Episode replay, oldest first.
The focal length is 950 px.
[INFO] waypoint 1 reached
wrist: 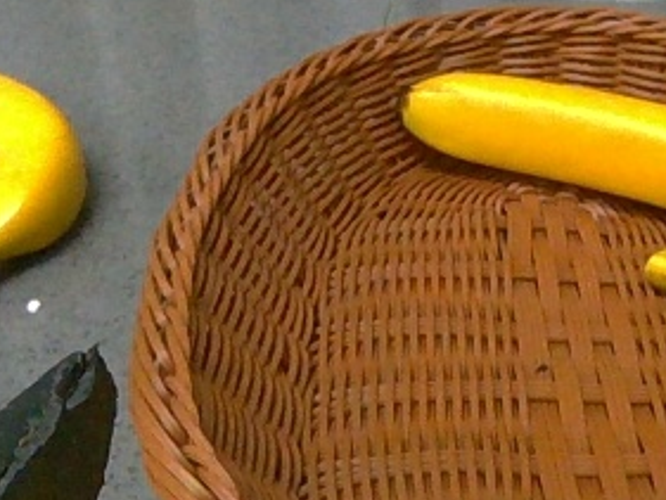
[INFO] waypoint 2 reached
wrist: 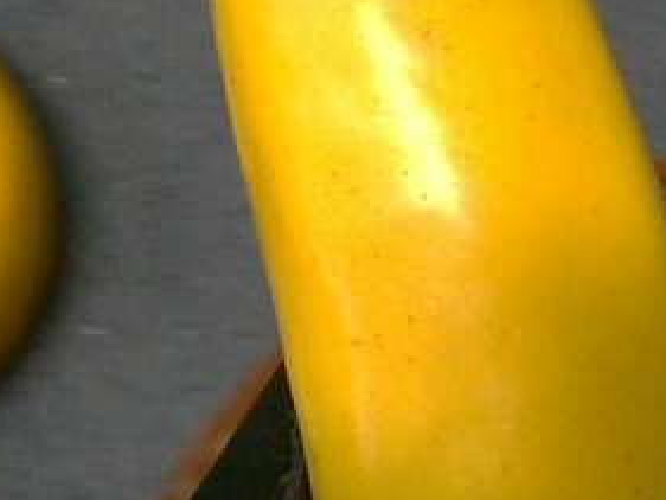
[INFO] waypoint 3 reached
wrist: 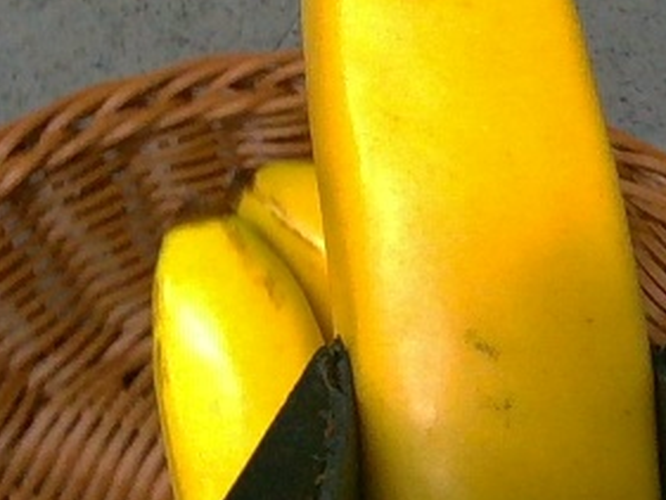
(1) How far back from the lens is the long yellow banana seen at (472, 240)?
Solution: roughly 8.9 centimetres
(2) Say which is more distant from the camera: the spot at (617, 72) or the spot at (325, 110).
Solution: the spot at (617, 72)
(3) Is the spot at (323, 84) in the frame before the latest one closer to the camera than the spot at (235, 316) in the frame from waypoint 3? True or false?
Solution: true
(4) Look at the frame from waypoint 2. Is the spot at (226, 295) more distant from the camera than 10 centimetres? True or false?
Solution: true
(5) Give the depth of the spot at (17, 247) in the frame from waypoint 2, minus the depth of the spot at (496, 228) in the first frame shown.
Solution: -11.6 centimetres
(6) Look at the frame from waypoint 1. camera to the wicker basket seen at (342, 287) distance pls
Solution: roughly 34.7 centimetres
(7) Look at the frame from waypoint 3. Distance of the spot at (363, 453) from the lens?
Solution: roughly 8.9 centimetres
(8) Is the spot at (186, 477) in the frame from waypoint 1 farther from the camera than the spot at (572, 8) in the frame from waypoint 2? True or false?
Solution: true
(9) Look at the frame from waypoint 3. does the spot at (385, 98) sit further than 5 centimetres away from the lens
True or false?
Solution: true
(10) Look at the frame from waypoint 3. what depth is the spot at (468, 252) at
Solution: roughly 8.8 centimetres
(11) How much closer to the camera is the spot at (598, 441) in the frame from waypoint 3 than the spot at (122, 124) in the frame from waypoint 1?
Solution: 39.7 centimetres
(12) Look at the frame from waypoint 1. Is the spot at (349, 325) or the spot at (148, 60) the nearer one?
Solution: the spot at (349, 325)
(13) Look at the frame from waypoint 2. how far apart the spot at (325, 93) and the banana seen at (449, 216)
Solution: roughly 1.4 centimetres
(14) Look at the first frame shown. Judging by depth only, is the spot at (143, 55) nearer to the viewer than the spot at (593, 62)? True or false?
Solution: false
